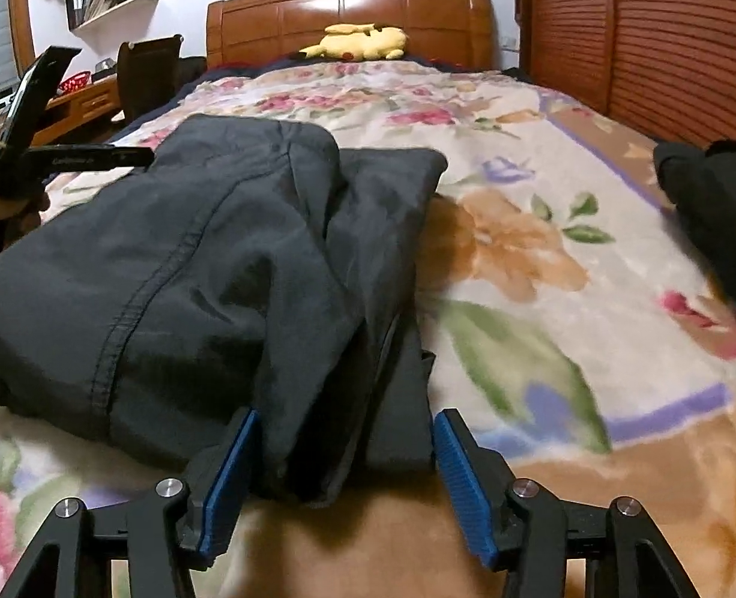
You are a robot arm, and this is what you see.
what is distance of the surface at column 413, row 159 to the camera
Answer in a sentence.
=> From the lens, the surface at column 413, row 159 is about 22.3 cm away.
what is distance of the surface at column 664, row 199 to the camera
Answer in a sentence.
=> From the lens, the surface at column 664, row 199 is about 28.2 cm away.
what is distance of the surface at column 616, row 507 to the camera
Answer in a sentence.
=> From the lens, the surface at column 616, row 507 is about 6.0 cm away.
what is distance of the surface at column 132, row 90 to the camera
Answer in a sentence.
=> From the lens, the surface at column 132, row 90 is about 103.7 cm away.
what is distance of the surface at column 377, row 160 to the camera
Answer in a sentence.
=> From the lens, the surface at column 377, row 160 is about 22.0 cm away.
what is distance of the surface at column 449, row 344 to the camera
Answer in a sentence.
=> From the lens, the surface at column 449, row 344 is about 15.7 cm away.
